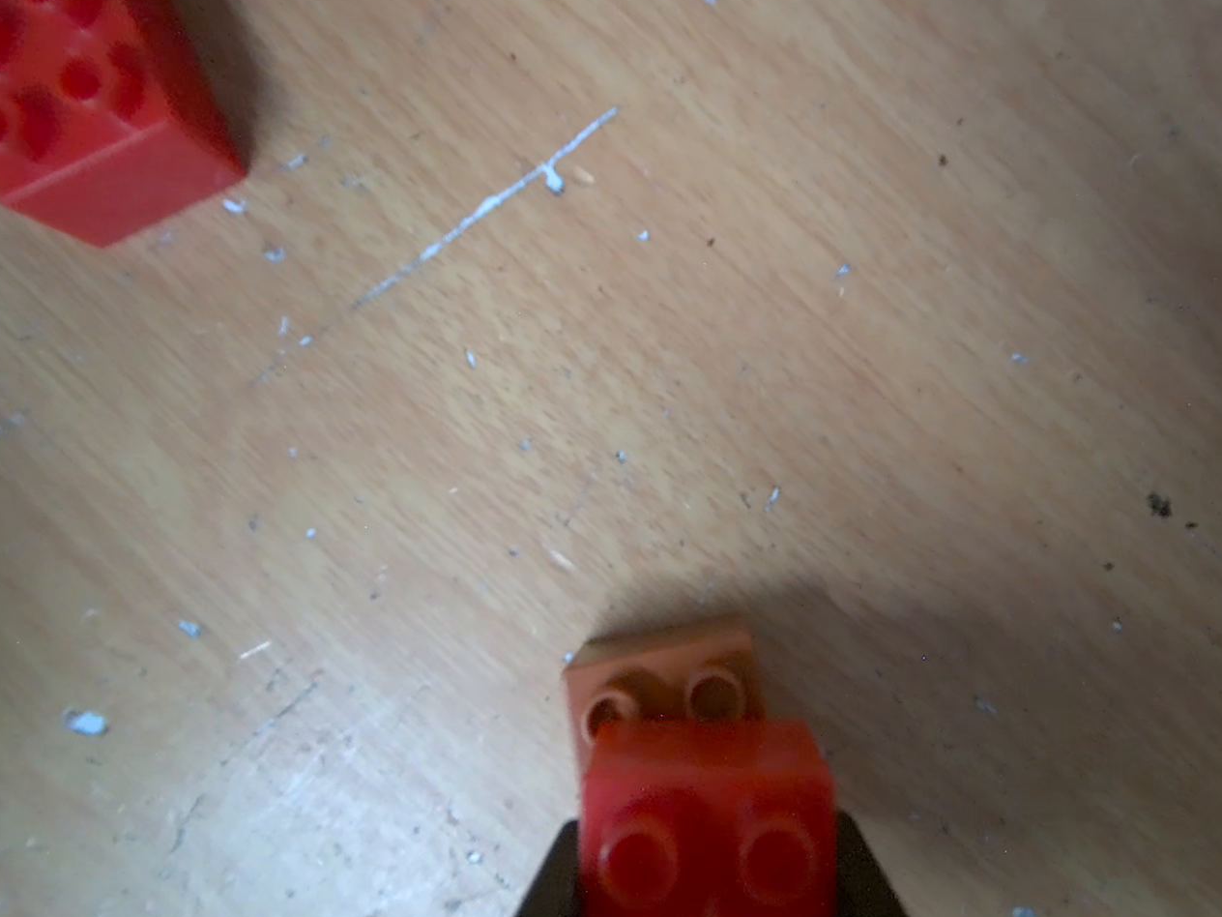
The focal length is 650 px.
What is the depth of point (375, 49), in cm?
12.5
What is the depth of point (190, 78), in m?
0.118
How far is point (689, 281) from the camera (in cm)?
12.5
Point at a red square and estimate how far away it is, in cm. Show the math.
Location: (709, 800)
Opposite edges: (581, 887), (833, 885)
Size in the image = √((833 - 581)² + (887 - 885)²) = 252 px
Real size ≈ 2.9 cm
Depth = focal length · real size / size in the image = 650 · 2.9 / 252 = 7.5 cm
